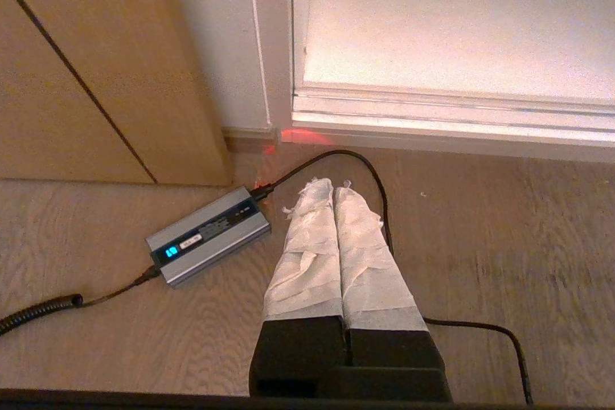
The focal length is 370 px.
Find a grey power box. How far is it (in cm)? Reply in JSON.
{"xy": [226, 224], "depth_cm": 71.4}
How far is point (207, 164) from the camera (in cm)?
70.2
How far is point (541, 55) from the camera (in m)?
0.85
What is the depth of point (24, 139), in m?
0.65
